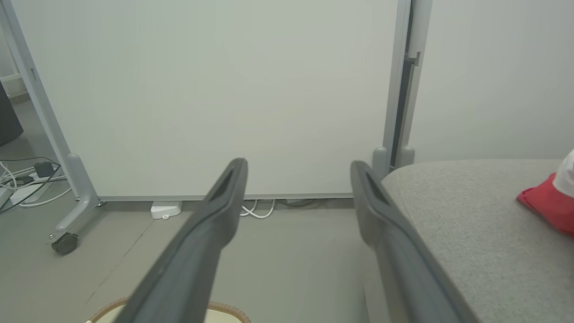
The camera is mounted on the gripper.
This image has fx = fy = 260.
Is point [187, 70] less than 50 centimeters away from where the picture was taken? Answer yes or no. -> no
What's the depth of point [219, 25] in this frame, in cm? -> 63 centimeters
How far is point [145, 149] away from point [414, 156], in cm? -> 81 centimeters
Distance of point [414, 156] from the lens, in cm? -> 75 centimeters
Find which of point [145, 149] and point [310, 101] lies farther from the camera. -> point [145, 149]
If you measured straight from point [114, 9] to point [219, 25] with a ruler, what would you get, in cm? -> 26 centimeters
